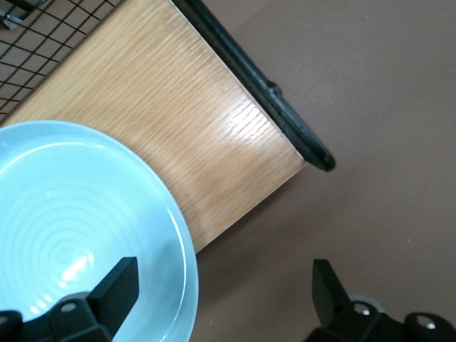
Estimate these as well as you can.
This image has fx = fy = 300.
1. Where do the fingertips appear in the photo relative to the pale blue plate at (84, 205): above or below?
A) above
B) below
B
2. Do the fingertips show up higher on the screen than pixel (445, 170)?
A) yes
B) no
B
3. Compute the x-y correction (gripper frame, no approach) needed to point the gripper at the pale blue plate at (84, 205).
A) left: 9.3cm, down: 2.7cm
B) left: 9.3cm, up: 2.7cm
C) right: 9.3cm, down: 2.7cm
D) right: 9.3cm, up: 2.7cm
B
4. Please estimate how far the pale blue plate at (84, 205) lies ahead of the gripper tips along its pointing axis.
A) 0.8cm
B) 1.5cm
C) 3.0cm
C
